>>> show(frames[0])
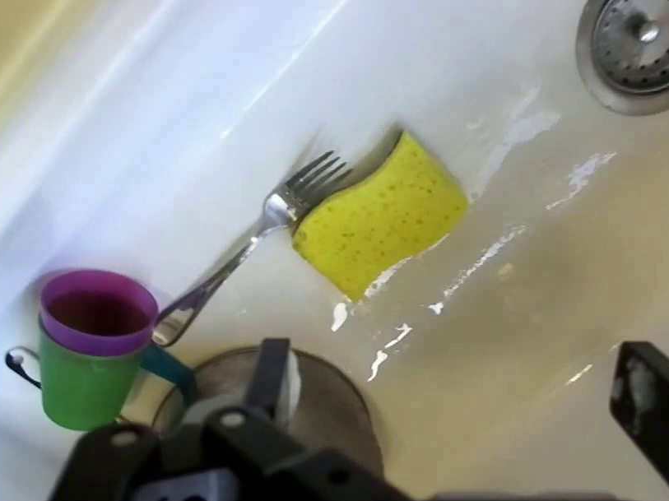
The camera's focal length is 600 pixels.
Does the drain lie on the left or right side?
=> Right
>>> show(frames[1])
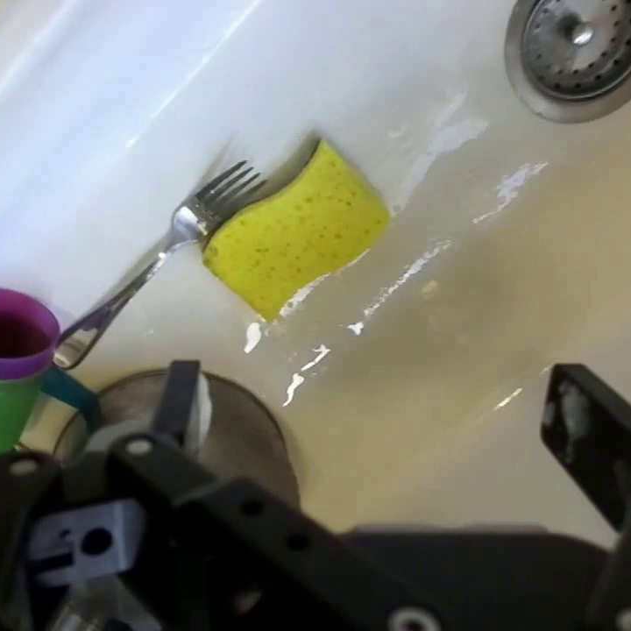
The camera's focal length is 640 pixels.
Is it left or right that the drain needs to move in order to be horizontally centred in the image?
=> Left
